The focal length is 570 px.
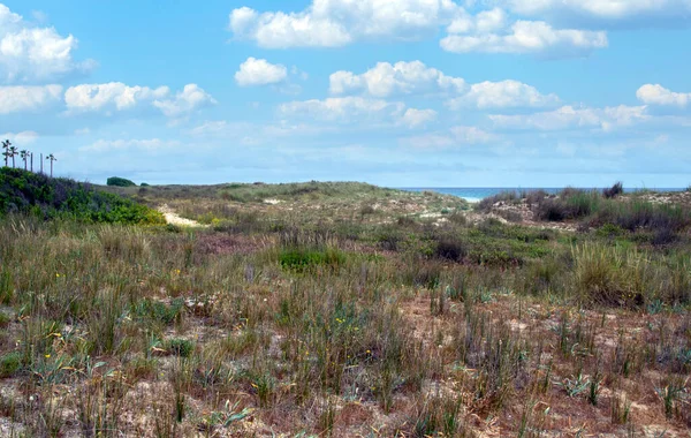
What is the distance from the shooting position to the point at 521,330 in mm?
6344

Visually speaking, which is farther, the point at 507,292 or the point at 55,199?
the point at 55,199

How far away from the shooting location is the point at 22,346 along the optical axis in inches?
171

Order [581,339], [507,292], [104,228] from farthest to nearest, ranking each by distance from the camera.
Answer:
1. [104,228]
2. [507,292]
3. [581,339]

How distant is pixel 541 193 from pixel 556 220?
468cm

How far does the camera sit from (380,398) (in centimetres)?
422

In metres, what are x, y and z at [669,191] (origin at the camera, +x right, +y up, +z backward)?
(15.66, 1.31, -27.73)

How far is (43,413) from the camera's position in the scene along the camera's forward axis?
3529 millimetres

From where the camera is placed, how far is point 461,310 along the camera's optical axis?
22.3 ft

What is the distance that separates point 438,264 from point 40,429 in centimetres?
809

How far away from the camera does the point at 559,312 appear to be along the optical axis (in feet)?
23.4

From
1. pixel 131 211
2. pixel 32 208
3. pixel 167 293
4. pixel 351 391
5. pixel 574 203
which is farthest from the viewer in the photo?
pixel 574 203

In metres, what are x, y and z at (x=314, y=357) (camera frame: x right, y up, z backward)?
(-0.25, -1.15, -4.75)

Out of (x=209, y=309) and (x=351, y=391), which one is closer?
(x=351, y=391)

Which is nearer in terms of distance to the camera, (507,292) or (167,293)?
(167,293)

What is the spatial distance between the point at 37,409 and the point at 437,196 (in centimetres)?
4148

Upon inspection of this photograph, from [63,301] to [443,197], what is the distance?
132 ft

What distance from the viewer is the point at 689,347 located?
5.81m

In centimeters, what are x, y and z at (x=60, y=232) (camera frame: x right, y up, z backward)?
(-572, -27, -1153)

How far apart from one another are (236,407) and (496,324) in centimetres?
305

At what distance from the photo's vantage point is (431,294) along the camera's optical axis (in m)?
7.52

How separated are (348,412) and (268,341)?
128cm

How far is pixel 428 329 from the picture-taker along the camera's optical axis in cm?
595
